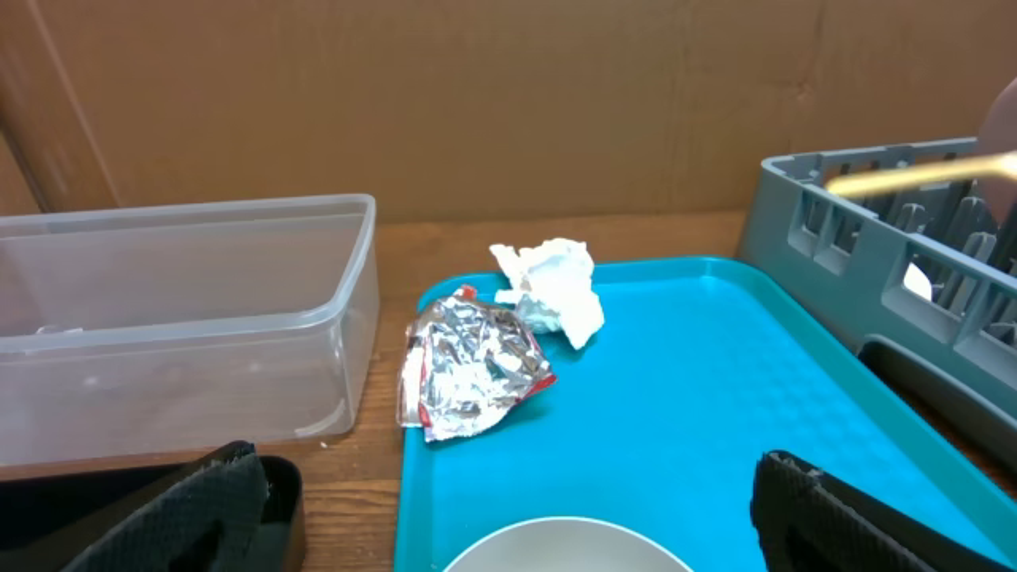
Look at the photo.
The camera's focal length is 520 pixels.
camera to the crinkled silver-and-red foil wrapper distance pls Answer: 0.321 m
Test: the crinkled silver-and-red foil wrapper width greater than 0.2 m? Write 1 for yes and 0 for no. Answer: 0
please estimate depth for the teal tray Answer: 0.358 m
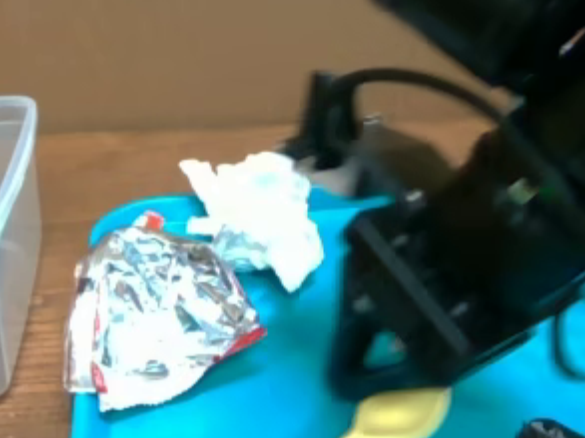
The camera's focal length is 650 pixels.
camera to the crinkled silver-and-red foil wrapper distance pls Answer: 0.315 m
